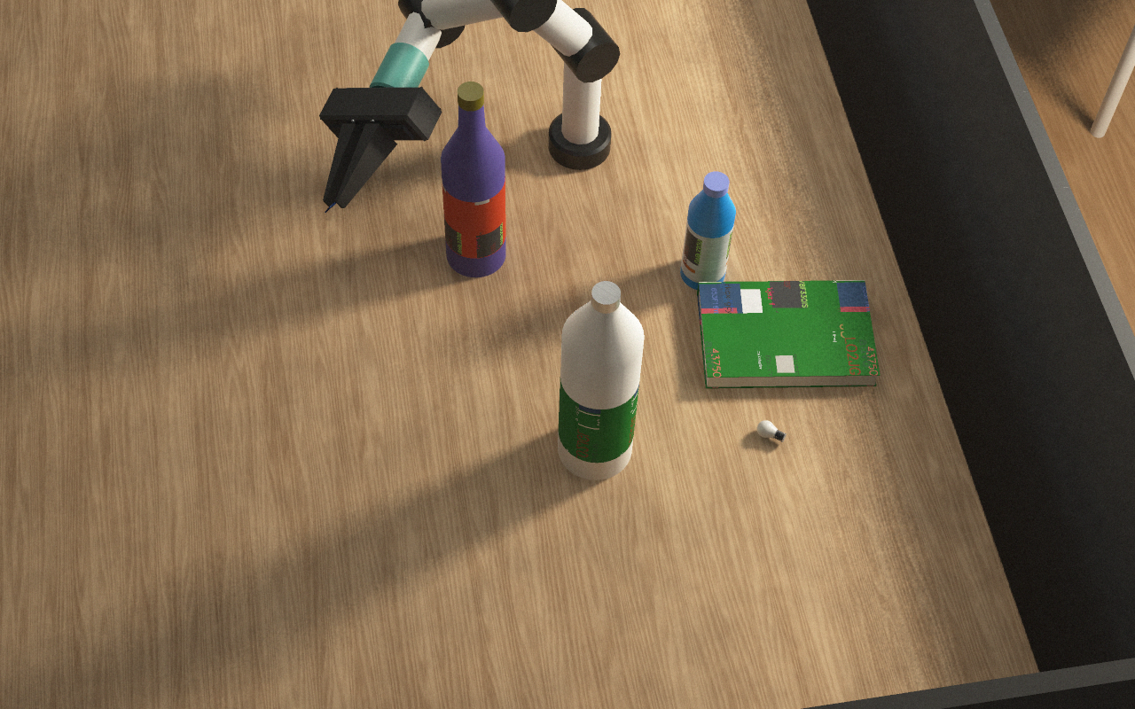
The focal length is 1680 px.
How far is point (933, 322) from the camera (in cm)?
243.5
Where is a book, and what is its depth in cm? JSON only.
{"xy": [786, 334], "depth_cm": 205.7}
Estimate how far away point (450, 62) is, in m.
2.331
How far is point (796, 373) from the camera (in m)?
2.025
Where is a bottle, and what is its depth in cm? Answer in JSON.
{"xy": [473, 190], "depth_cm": 198.3}
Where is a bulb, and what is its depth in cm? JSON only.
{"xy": [770, 431], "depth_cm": 198.8}
